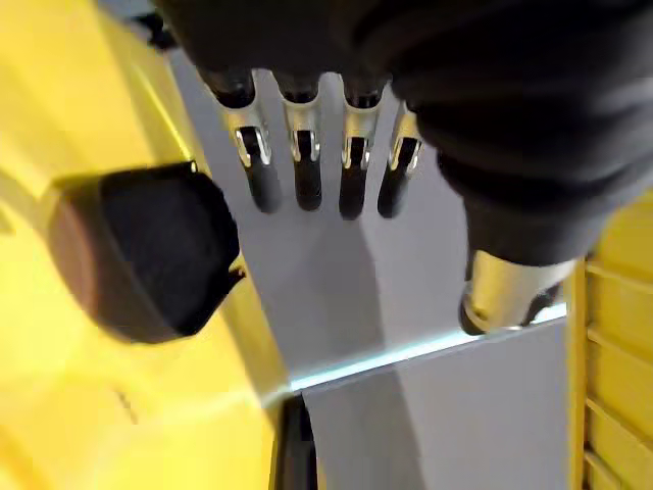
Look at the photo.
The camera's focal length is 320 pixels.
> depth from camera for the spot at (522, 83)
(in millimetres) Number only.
43
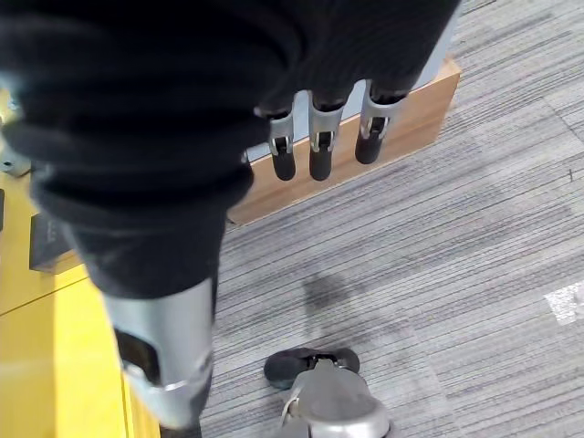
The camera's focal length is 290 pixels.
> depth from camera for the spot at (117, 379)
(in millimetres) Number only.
419
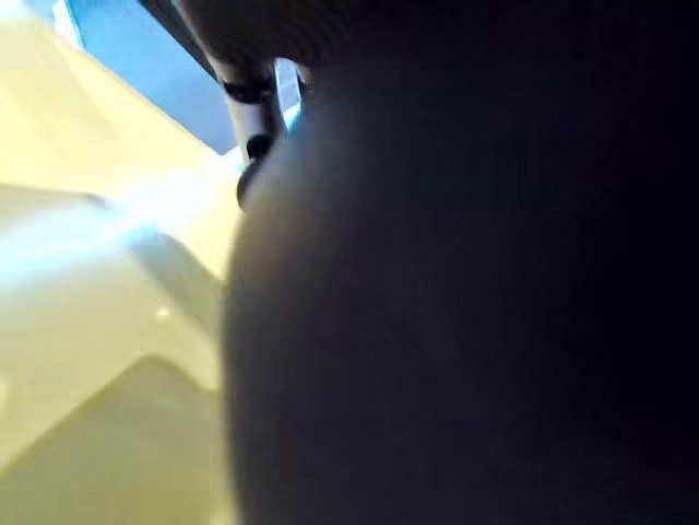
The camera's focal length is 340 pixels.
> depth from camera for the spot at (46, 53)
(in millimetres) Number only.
110
